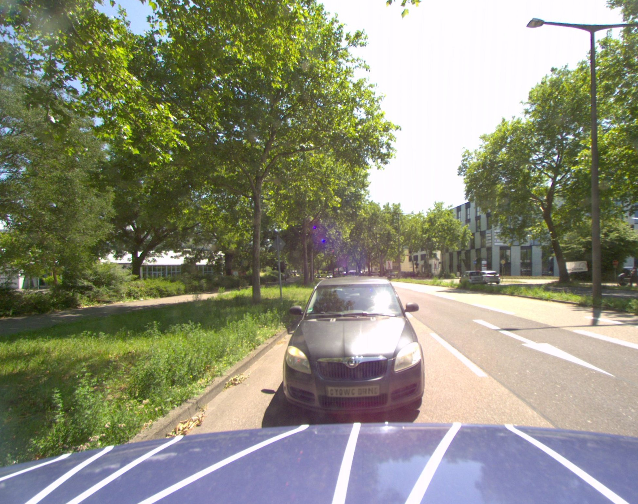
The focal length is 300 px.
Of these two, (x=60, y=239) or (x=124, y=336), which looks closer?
(x=124, y=336)

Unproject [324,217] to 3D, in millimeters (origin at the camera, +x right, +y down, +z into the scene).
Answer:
(1019, -3987, 35699)

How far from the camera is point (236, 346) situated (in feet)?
17.7

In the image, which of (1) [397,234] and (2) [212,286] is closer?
(2) [212,286]

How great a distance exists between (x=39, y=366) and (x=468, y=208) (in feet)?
252

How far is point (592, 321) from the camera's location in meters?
7.78

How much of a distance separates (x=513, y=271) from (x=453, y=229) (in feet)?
56.0

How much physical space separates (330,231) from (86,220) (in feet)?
83.2

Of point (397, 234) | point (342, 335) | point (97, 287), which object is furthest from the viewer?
point (397, 234)

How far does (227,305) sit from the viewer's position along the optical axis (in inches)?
576

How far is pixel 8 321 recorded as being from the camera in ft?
38.3

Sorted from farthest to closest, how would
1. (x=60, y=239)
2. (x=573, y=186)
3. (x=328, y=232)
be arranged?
(x=328, y=232) → (x=573, y=186) → (x=60, y=239)

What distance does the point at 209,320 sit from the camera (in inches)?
380

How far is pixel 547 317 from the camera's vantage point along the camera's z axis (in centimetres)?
876

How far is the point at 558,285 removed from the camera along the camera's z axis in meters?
22.9

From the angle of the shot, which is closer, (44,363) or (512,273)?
(44,363)

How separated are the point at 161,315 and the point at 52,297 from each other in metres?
6.27

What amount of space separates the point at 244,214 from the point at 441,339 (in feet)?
43.4

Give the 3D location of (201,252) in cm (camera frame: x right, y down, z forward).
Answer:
(-1454, 26, 4073)

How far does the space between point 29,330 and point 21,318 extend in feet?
10.2

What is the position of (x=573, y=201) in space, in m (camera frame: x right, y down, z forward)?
(22.89, -4.56, 24.04)

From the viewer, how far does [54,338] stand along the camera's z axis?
7.46m

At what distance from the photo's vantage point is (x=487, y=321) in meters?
8.76
